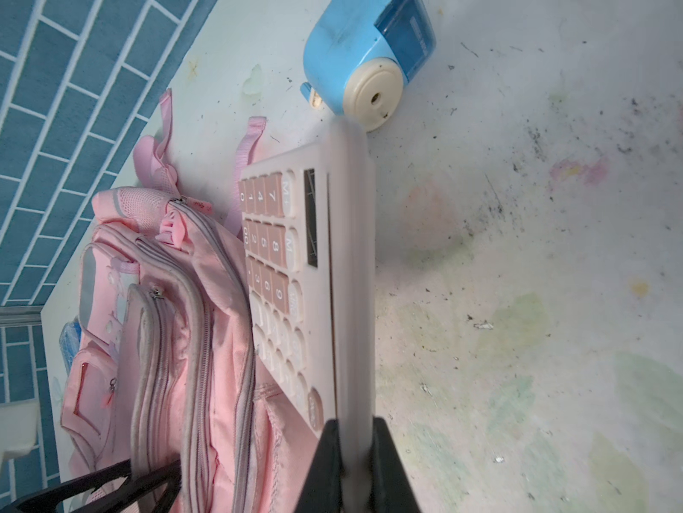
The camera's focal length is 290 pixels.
For this image, is pixel (366, 474) less than 12 cm away from the camera? -> yep
Distance of pixel (222, 199) from the lens? Reply in plain English. -> It's roughly 35.1 cm from the lens.
How far is it from pixel (386, 408) over to pixel (371, 487)? Reply in plain English. -> Around 15.6 cm.
Which is the closer of the two, pixel (573, 447) or pixel (386, 408)? Reply in plain English. -> Pixel (573, 447) is closer.
How far is pixel (573, 447) located from pixel (222, 199)? Reply in plain English. -> I'd say 37.4 cm.
If I'm looking through this camera, how far away is pixel (371, 487)? Reply in plain English. -> Depth: 7.4 cm.
Which has the lower depth value, pixel (83, 201) or pixel (668, 233)? Reply in plain English. -> Pixel (668, 233) is closer to the camera.
Could you tell me how far apart pixel (668, 233) and pixel (83, 201) really are? Reply in plain English. -> Somewhere around 78.7 cm.
